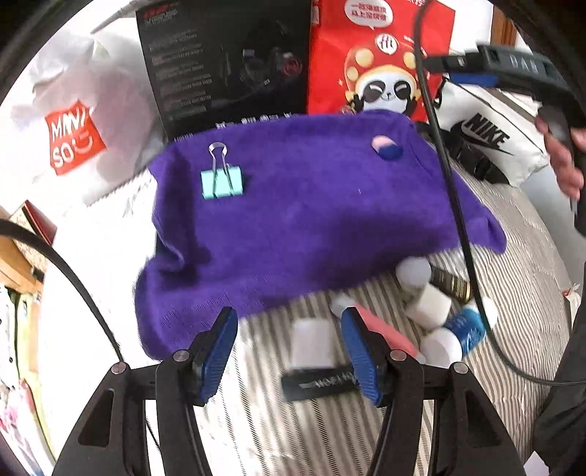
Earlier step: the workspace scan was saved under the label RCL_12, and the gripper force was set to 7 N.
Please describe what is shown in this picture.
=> Robotic grippers are positioned over a striped table holding a purple cloth and several small items, with bags and a black box in the background.
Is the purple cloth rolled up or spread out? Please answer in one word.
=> Spread
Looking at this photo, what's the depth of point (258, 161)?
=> 248 millimetres
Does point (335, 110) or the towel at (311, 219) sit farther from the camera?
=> point (335, 110)
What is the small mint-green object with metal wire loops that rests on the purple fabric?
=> A binder clip
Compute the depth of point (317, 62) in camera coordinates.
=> 208 millimetres
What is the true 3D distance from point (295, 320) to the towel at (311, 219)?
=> 92 millimetres
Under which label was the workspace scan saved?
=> The workspace scan was saved under the label RCL_12.
